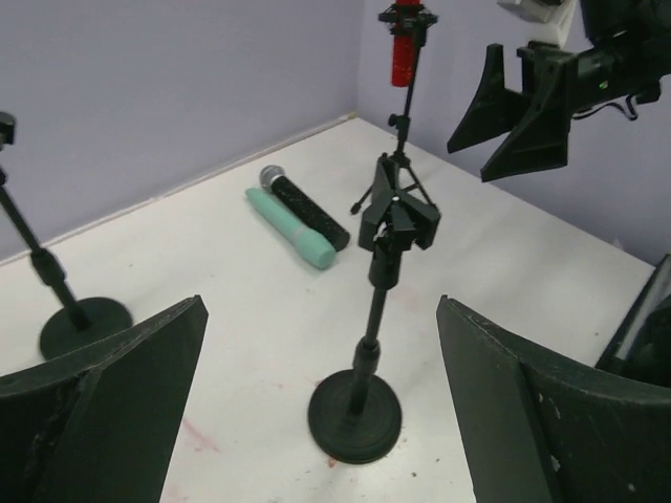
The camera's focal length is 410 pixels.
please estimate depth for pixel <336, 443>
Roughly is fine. 17 in.
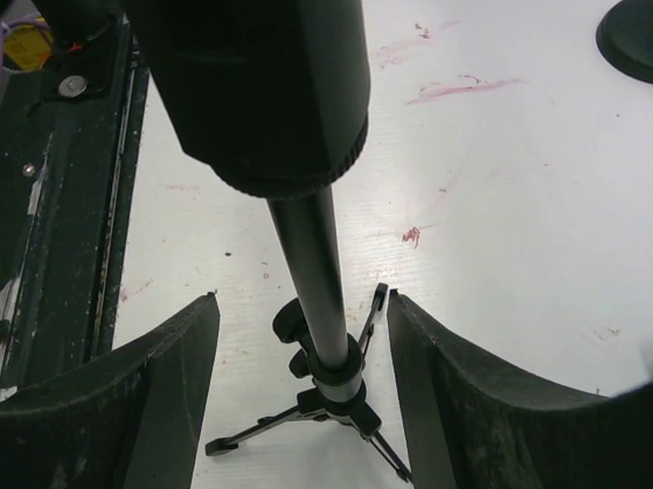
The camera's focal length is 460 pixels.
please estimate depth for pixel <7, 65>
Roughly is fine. 19 in.
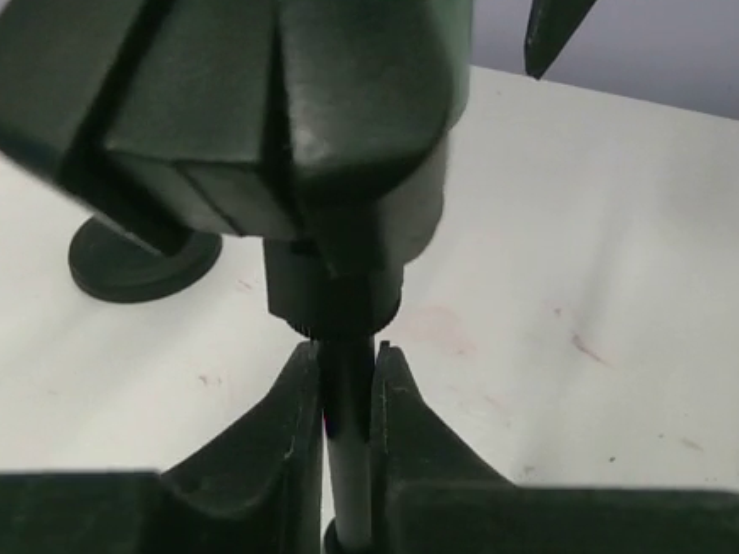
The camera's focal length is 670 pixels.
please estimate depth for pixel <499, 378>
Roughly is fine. 16 in.
